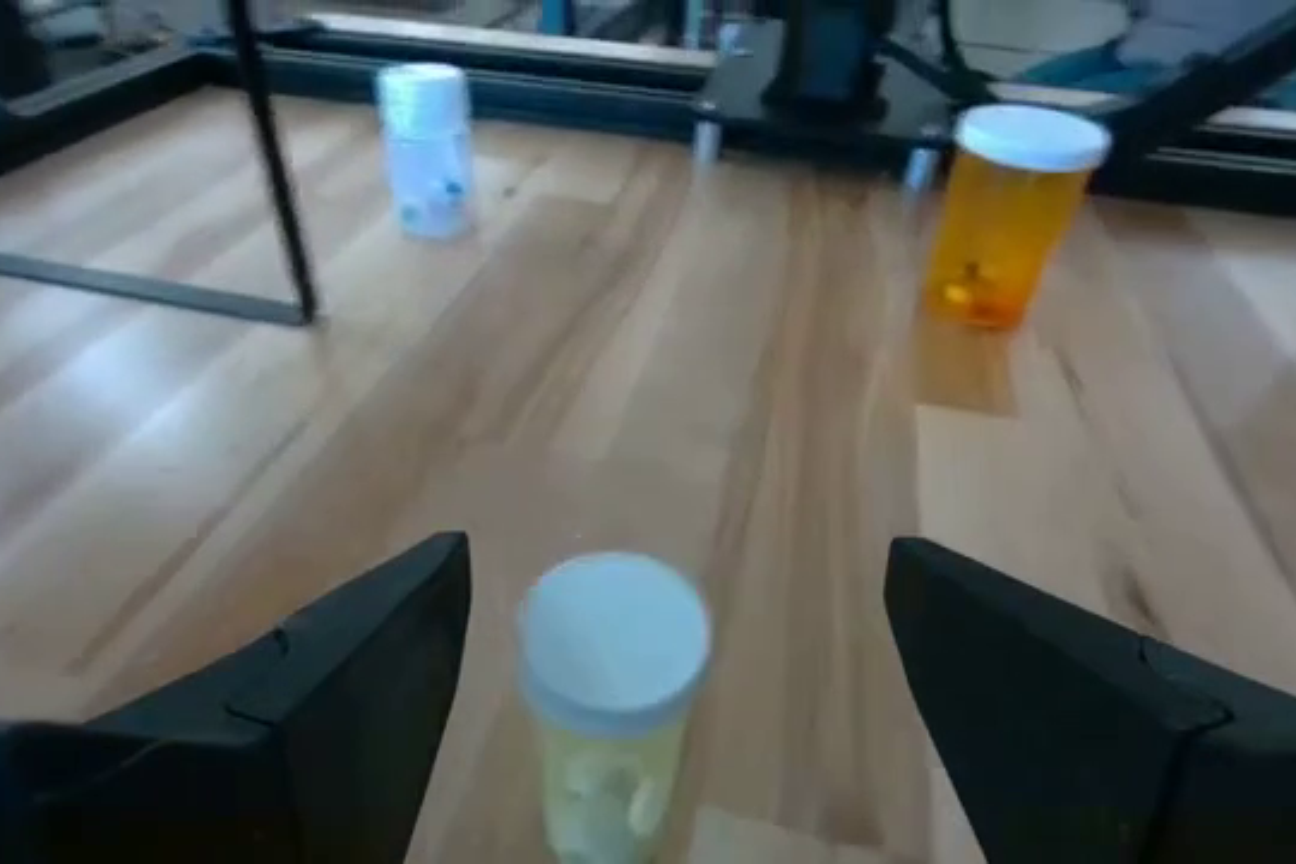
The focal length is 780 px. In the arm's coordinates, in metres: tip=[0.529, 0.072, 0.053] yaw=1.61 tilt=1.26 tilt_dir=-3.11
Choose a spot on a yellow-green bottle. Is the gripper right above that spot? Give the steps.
Yellow-green bottle: pixel (610, 704)
Spot straight below the gripper: (695, 583)
Error right in the picture: about -0.012 m
Error up in the picture: about -0.018 m
Picture right, in the arm's axes = (cos(yaw), sin(yaw)) = (cos(1.61), sin(1.61)) = (-0.039, 0.999)
Picture up, in the arm's axes = (-sin(yaw), cos(yaw)) = (-0.999, -0.039)
Move = error right * picture right + error up * picture up = -0.012 * (-0.039, 0.999) + (-0.018) * (-0.999, -0.039) = (0.018, -0.011) m
New position = tip + move = (0.529, 0.072) + (0.018, -0.011) = (0.547, 0.061) m
Distance to move = sqrt(0.018^2 + (-0.011)^2) = 0.021 m
Lined up (within 0.02 m)? 0.021 >= 0.02, so no
